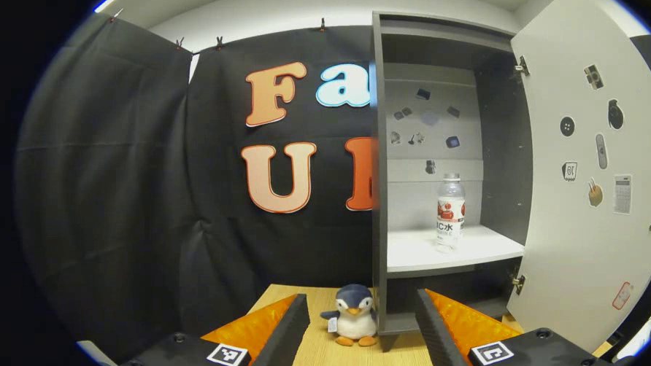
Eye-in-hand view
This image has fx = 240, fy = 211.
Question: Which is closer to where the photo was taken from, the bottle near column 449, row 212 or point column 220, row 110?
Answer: The bottle near column 449, row 212.

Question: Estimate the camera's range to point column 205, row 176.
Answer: 0.949m.

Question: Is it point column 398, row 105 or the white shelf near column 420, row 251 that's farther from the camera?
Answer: Point column 398, row 105.

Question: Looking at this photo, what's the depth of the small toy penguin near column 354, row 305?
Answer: 0.498m.

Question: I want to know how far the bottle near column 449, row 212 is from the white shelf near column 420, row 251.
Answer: 0.121m.

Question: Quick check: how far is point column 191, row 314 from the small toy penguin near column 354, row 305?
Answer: 0.736m.

